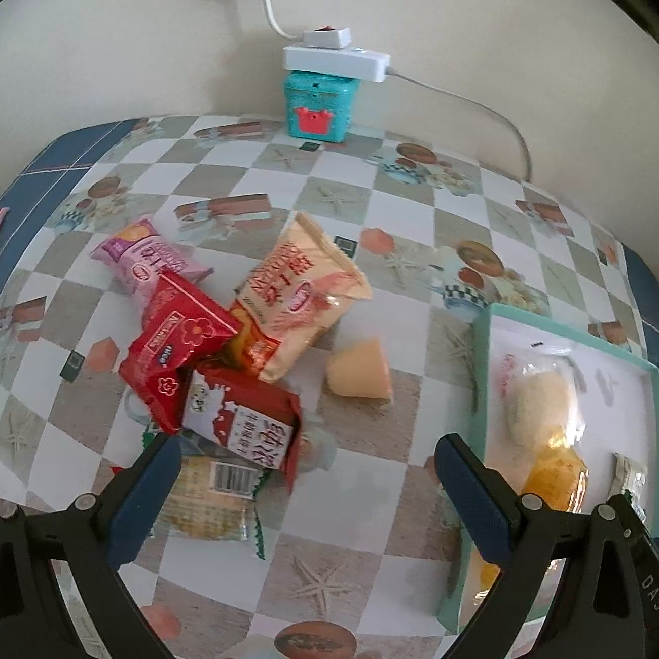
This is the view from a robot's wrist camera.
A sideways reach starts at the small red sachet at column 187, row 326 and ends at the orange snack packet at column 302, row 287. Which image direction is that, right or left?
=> right
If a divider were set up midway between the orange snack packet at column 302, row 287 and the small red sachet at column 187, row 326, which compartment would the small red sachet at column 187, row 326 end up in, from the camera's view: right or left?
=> left
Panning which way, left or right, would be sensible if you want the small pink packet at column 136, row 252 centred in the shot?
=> left
